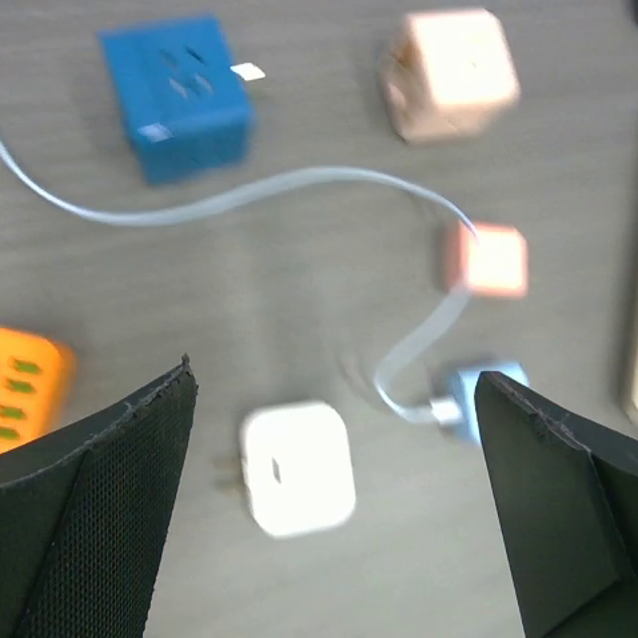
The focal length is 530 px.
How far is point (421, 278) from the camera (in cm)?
33.9
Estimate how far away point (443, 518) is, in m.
0.322
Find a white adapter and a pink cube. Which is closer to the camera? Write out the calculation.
White adapter: at (295, 451), depth ≈ 28.7 cm
Pink cube: at (489, 264), depth ≈ 32.2 cm
Comparison: 28.7 < 32.2
Closer: white adapter
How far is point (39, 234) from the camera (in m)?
0.280
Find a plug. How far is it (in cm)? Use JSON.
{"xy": [188, 114], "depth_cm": 24.9}
